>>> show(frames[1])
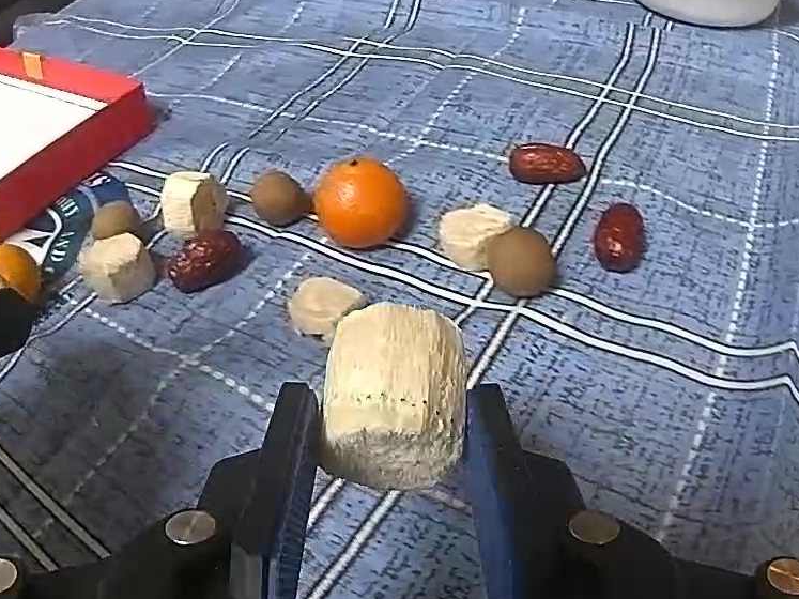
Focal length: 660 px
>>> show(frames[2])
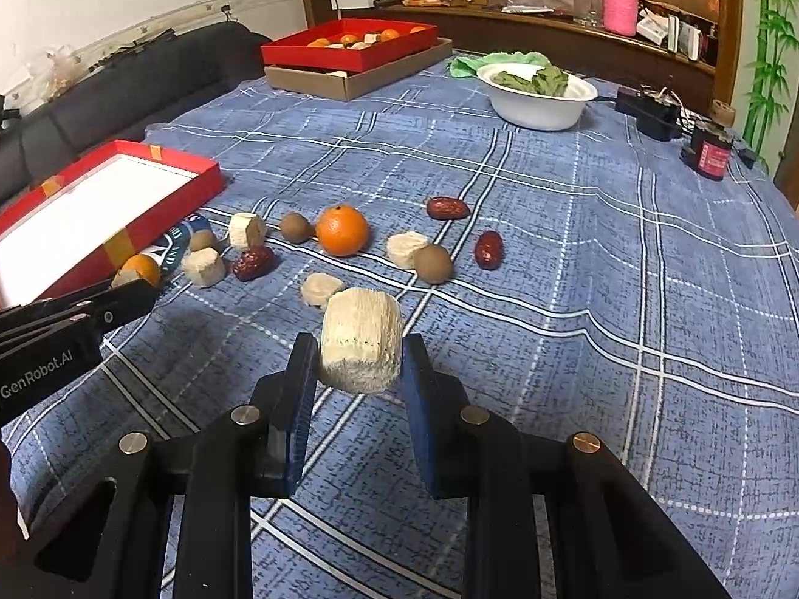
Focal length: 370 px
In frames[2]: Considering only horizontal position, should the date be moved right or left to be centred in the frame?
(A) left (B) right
(B)
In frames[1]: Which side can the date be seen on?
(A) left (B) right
(A)
